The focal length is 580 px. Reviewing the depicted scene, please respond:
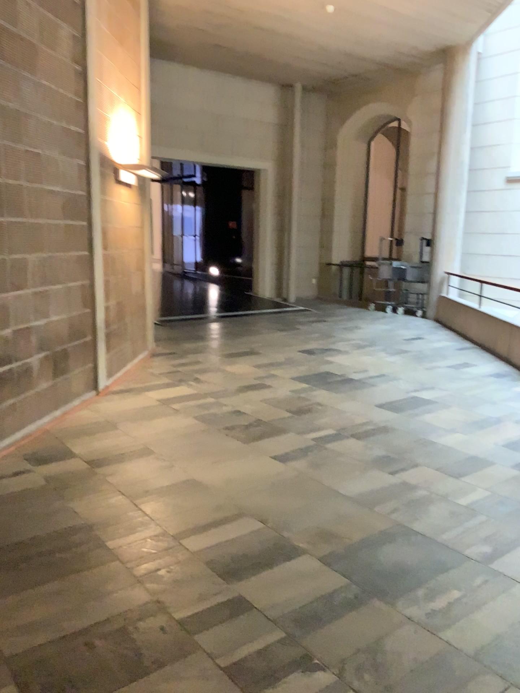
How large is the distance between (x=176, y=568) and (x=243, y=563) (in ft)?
1.02

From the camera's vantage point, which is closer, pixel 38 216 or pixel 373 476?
pixel 373 476

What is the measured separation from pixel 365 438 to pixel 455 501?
3.55 feet

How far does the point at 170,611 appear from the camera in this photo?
7.65 feet

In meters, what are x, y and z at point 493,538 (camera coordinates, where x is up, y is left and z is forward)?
(-0.98, -1.17, 2.93)

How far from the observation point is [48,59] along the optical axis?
432 centimetres

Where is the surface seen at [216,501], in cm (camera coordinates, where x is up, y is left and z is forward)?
(-89, 25, 331)

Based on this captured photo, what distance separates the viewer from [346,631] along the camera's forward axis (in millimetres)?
2232

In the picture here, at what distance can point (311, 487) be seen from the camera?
3514 millimetres

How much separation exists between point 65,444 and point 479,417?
332 cm

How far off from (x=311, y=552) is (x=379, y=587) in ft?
1.28

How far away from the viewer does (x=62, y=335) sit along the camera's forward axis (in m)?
4.76

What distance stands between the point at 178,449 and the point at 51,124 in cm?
264

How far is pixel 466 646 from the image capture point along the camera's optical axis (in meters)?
2.17

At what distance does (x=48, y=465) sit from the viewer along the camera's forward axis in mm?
3744

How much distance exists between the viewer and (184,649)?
6.96 feet

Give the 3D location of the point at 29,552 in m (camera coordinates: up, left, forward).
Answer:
(-0.98, 1.10, 2.74)

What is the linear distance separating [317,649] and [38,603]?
1144 millimetres

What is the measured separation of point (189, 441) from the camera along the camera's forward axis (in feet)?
14.0
